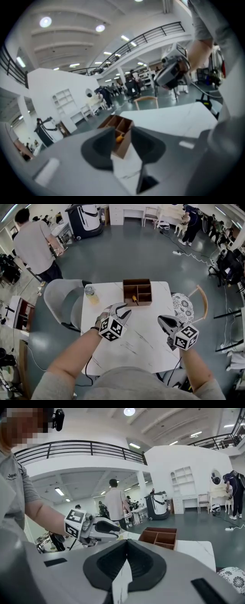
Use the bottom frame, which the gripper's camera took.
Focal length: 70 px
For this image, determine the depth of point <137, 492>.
6.49 m

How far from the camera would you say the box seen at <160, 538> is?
0.30 m

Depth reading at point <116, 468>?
2.44 m

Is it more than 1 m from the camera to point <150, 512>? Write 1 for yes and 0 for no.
1

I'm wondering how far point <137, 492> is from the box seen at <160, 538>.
6.49 m

